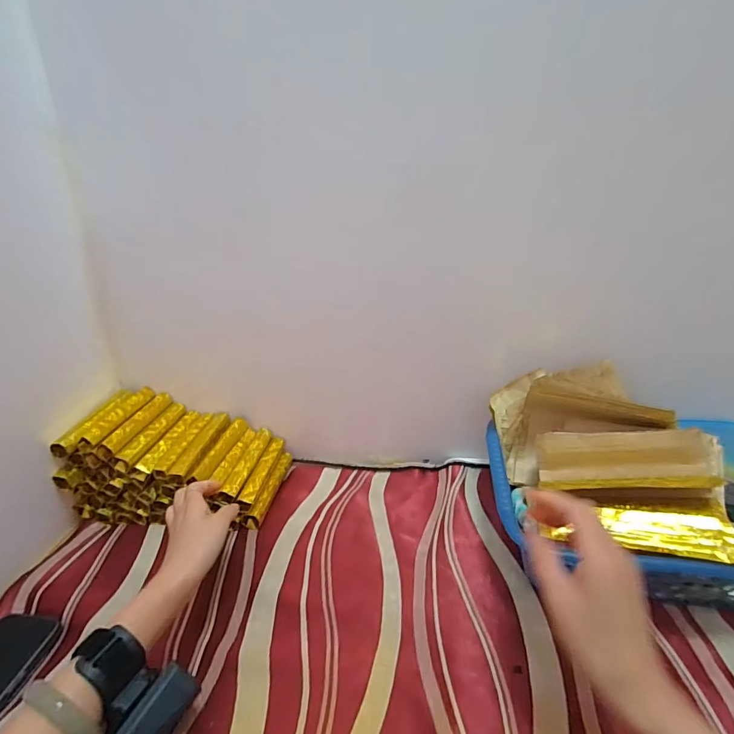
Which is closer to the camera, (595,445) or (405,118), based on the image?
(595,445)

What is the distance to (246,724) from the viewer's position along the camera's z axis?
334 millimetres

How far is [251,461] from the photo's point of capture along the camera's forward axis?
57.0 centimetres

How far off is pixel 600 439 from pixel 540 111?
2.646 feet

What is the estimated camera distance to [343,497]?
0.564m

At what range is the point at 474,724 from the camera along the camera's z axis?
1.049 ft

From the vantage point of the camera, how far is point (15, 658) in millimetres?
387

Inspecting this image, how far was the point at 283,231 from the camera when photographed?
3.397 ft

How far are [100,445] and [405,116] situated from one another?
3.142 ft

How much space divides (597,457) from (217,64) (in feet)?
3.210

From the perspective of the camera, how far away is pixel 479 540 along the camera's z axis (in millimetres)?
477

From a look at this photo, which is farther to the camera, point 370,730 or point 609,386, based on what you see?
point 609,386

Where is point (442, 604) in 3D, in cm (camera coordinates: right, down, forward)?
(7.5, 23.6, 41.0)

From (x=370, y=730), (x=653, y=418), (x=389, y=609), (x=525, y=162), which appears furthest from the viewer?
(x=525, y=162)

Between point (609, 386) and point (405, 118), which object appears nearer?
point (609, 386)

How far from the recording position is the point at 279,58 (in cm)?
89.3

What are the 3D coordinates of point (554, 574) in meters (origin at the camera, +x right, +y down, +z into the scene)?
(0.129, 0.143, 0.284)

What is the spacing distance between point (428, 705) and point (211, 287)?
2.783ft

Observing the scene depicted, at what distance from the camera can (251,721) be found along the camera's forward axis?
0.336 m

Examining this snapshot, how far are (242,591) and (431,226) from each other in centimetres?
92.9

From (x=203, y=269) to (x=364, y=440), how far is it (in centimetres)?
55.0

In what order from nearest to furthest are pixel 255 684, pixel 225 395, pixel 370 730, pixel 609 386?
pixel 370 730 < pixel 255 684 < pixel 609 386 < pixel 225 395

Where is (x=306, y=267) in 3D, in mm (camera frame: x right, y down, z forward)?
(-155, -257, 1068)
